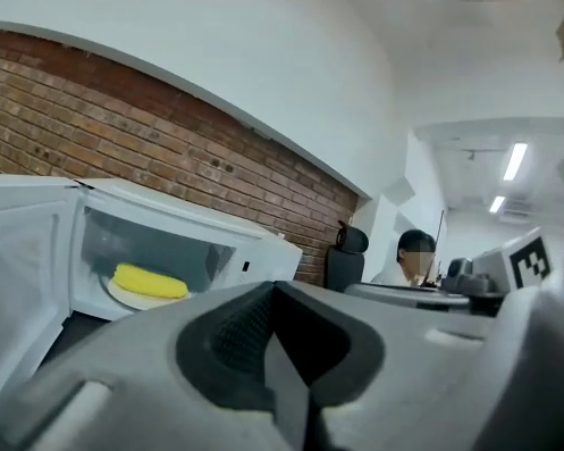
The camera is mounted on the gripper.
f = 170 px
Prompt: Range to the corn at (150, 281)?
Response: about 299 mm

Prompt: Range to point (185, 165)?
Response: about 644 mm

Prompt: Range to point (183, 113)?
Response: about 573 mm

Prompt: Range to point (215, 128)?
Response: about 669 mm

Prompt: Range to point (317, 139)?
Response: about 845 mm

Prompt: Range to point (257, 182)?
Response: about 852 mm

